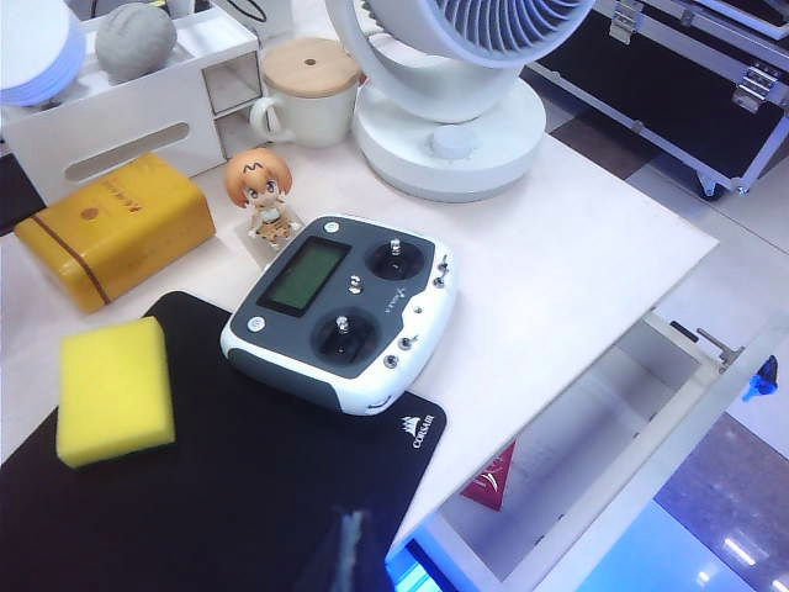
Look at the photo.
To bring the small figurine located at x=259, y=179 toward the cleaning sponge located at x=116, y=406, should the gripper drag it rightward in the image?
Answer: no
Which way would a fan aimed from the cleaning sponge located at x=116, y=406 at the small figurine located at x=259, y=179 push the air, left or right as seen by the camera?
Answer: right
